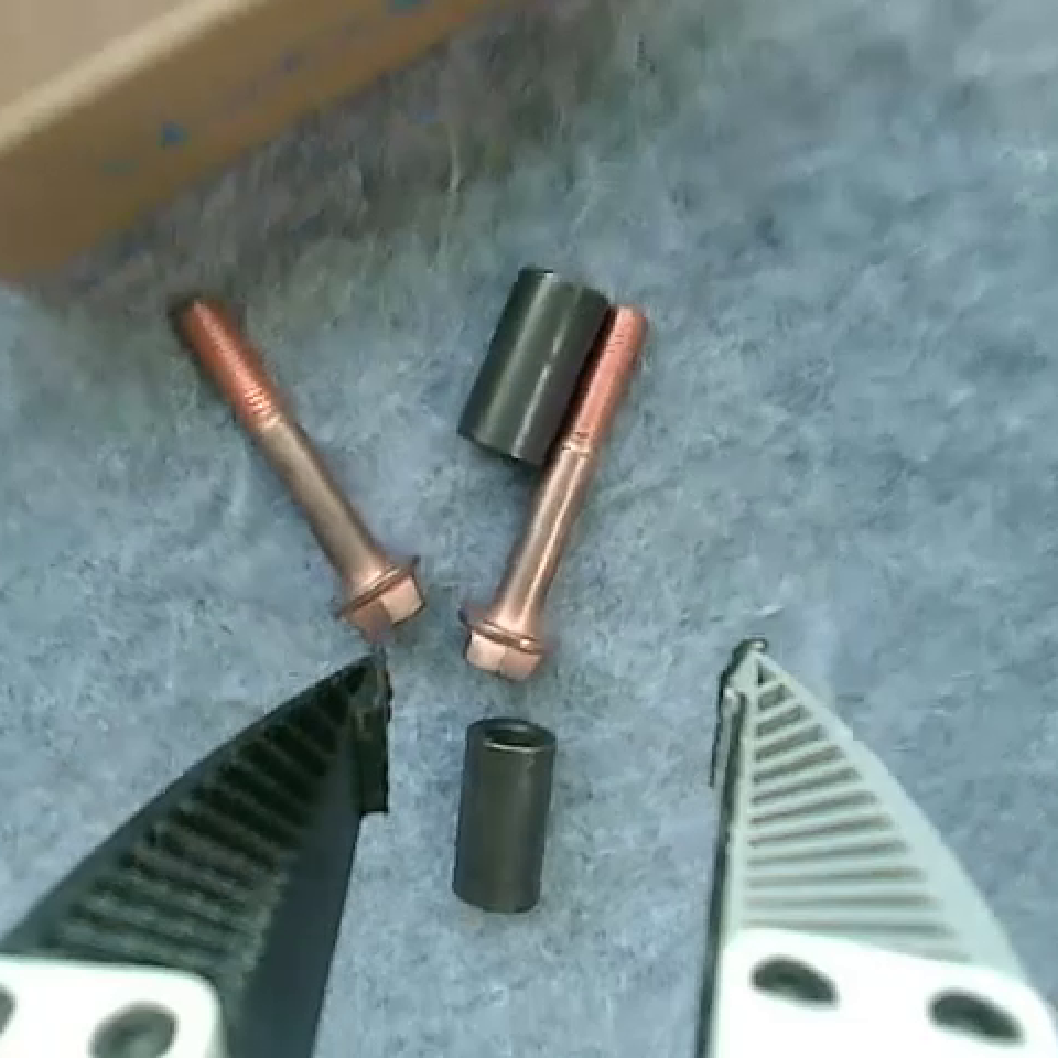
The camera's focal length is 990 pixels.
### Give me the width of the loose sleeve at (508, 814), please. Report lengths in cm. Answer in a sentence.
It measures about 1.7 cm.

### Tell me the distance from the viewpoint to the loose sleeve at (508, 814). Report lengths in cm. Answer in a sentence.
The camera is 18.9 cm from the loose sleeve at (508, 814).

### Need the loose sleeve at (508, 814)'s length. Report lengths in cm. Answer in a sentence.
I'd put the loose sleeve at (508, 814) at 3.7 cm.

